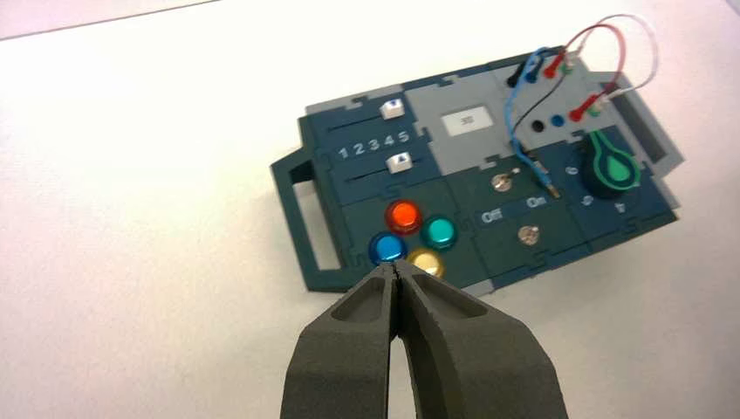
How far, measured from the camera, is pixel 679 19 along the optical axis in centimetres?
56.2

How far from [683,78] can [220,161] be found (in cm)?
62.8

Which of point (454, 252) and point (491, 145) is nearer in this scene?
point (454, 252)

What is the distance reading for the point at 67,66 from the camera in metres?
0.455

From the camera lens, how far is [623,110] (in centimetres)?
40.7

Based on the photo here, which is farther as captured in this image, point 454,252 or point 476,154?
point 476,154

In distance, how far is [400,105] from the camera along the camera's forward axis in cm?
35.5

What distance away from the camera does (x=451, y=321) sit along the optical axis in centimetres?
8.7

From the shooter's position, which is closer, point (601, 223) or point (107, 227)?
point (601, 223)

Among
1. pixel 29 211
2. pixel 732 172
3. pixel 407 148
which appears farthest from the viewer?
pixel 732 172

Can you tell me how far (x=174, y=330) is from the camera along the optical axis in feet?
1.187

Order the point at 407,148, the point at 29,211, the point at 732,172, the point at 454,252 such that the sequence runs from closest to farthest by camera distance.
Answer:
the point at 454,252
the point at 407,148
the point at 29,211
the point at 732,172

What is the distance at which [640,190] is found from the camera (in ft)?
1.182

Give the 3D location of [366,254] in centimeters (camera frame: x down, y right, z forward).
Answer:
(3.5, -0.3, 31.5)

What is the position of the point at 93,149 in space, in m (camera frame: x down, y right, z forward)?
(-0.071, -0.310, 0.421)

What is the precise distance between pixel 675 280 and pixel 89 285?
0.622 metres

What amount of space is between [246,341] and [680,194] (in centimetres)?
52.8

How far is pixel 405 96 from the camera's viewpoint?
0.378 m

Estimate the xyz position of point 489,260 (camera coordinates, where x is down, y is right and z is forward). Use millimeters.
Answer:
(41, 102, 323)

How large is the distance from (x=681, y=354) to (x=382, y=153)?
1.236 ft

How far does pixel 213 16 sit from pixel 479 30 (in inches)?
14.21

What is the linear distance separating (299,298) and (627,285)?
0.356 m

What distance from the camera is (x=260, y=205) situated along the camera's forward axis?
0.415 meters
